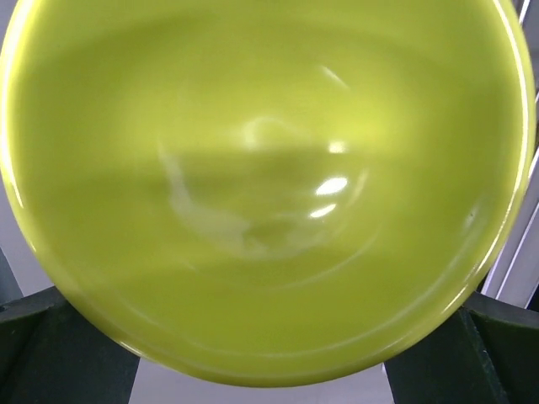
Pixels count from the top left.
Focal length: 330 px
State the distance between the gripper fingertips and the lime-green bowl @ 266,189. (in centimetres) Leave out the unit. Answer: 4.5
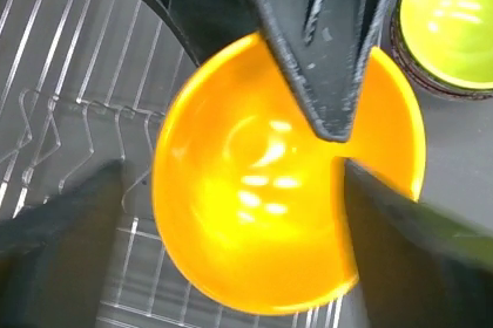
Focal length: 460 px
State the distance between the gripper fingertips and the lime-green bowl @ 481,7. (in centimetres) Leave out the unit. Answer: 32.1
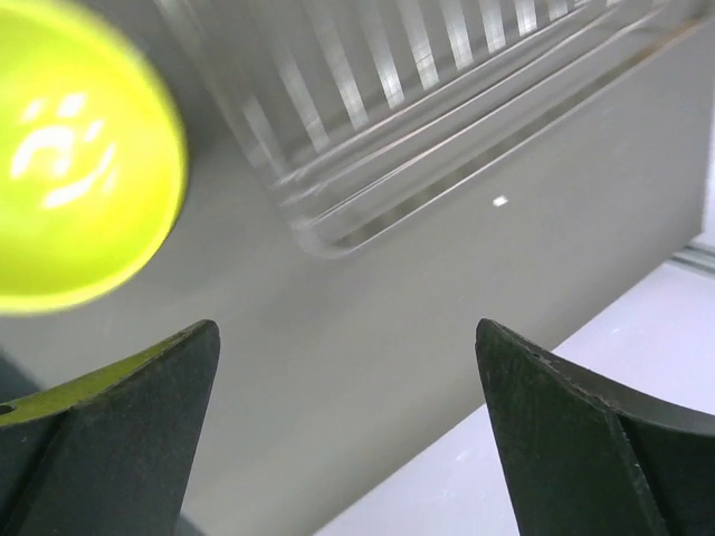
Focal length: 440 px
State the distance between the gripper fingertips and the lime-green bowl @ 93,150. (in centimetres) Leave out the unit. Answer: 15.1
